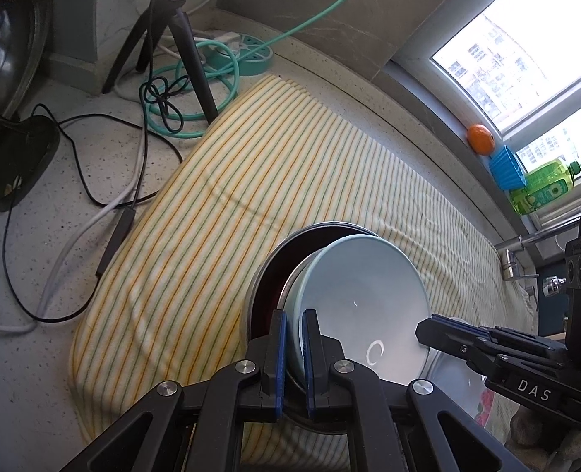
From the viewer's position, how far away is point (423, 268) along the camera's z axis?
0.971 ft

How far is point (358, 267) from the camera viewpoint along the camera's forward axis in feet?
0.521

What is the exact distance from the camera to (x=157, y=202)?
0.199 m

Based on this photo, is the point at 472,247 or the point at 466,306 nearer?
the point at 466,306

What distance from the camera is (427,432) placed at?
4.3 centimetres

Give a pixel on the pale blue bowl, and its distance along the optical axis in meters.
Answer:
(366, 299), 0.162 meters

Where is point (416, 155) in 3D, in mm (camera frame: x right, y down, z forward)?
(260, -171, 464)

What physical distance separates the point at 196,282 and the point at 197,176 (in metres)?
0.098

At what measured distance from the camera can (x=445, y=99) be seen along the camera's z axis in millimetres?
458

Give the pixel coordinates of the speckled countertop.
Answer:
(50, 233)

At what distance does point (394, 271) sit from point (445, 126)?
1.446 ft

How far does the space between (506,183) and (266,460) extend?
2.256ft

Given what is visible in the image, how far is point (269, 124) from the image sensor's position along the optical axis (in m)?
0.278

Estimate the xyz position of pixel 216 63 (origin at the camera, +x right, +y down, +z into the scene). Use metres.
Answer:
(-0.116, -0.272, 0.319)

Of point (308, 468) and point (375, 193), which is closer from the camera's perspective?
point (308, 468)

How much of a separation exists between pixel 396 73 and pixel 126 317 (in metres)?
0.579

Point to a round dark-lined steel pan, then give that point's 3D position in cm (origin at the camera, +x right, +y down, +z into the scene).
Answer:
(270, 273), at (-1.1, 2.1, 14.2)

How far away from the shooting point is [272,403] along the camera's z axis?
6.4 cm

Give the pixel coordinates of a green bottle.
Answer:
[543,184]

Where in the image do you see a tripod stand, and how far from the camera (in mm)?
(183, 46), 184 mm

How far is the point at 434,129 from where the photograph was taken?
1.438 ft
